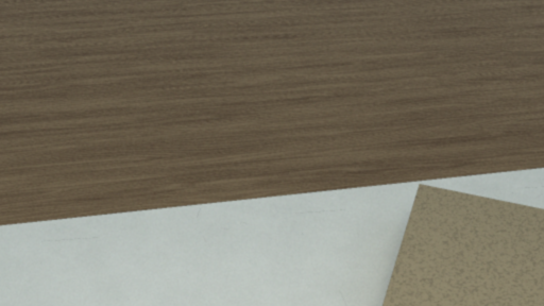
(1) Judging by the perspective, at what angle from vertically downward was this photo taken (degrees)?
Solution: 58 deg
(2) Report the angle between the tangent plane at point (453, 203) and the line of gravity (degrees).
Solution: 90 deg
